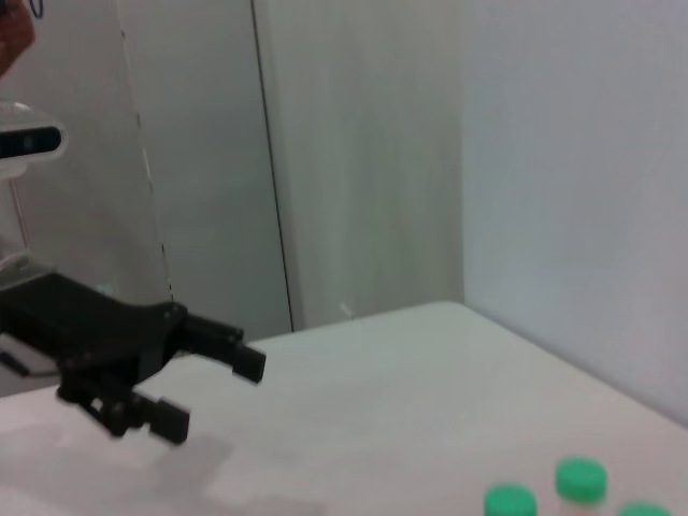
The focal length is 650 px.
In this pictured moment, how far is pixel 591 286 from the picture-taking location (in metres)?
0.62

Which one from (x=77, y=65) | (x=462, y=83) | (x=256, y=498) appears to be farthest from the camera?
(x=77, y=65)

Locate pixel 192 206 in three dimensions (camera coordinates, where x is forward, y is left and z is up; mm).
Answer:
(1609, 391, 130)

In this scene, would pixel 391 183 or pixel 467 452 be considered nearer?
pixel 467 452

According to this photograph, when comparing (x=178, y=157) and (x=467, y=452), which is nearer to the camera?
(x=467, y=452)

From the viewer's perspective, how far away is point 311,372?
2.260 ft

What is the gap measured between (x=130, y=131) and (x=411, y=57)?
0.86 meters

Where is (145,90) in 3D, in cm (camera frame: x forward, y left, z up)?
(146.4, 45.9, 37.8)

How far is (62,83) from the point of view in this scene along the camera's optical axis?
1.42 meters

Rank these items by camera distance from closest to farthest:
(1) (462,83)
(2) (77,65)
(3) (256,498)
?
(3) (256,498)
(1) (462,83)
(2) (77,65)

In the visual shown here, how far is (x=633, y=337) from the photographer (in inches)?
22.85

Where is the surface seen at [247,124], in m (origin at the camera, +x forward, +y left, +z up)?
(1.552, 0.246, 0.323)

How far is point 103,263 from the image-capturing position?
1638 mm

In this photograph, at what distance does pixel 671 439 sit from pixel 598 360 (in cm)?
11.2

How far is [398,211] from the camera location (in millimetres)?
1008

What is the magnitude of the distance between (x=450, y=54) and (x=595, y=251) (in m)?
0.32

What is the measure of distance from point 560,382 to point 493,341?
11.4 cm

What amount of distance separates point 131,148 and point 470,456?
4.027ft

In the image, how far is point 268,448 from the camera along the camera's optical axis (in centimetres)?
55.7

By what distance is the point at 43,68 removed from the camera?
4.577 ft

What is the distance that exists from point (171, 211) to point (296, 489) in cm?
120.6

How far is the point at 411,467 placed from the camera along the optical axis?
520mm

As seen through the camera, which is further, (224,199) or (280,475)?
(224,199)
